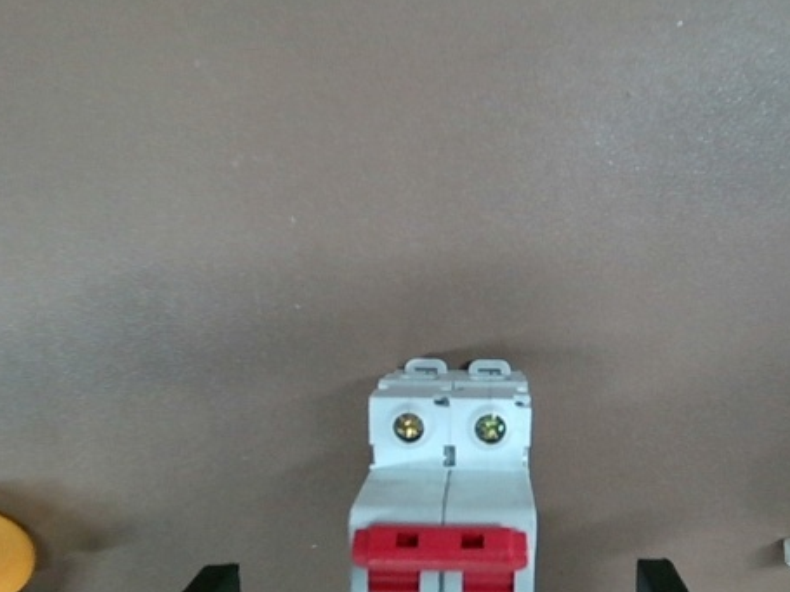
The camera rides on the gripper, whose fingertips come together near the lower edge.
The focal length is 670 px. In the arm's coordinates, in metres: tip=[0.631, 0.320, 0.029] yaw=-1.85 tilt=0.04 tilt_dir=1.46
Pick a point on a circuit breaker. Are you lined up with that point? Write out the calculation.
Circuit breaker: pixel (441, 525)
Going straight down, the gripper lands at: (439, 573)
Offset right in the image ≈ 0.004 m
Offset up in the image ≈ 0.028 m
Image right, in the arm's axes = (cos(yaw), sin(yaw)) = (cos(-1.85), sin(-1.85)) = (-0.276, -0.961)
Image up, in the arm's axes = (-sin(yaw), cos(yaw)) = (0.961, -0.276)
Move = offset right × image right + offset up × image up = 0.004 × (-0.276, -0.961) + 0.028 × (0.961, -0.276) = (0.026, -0.012) m
Target = tip + move = (0.631, 0.320) + (0.026, -0.012) = (0.657, 0.308) m
Length of the move = √(0.026² + (-0.012)²) = 0.029 m
Lined up (within 0.02 m)? 0.029 ≥ 0.02, so no
